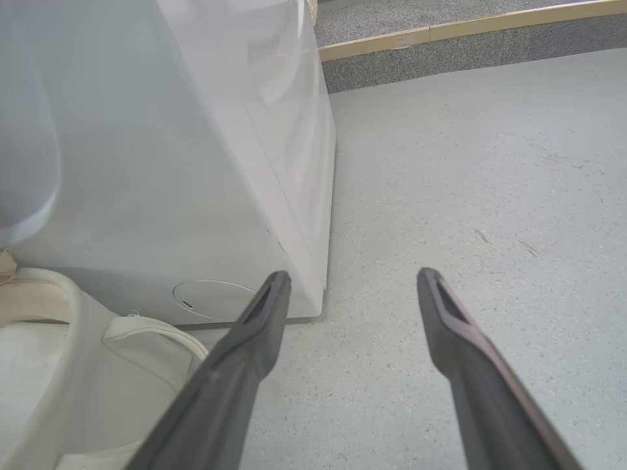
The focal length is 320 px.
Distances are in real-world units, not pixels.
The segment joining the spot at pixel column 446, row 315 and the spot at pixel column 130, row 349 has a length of 0.341 metres.
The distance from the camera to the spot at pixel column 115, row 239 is 0.306 metres.
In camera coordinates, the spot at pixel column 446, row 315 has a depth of 0.079 metres.
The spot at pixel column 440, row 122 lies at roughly 0.667 metres from the camera.
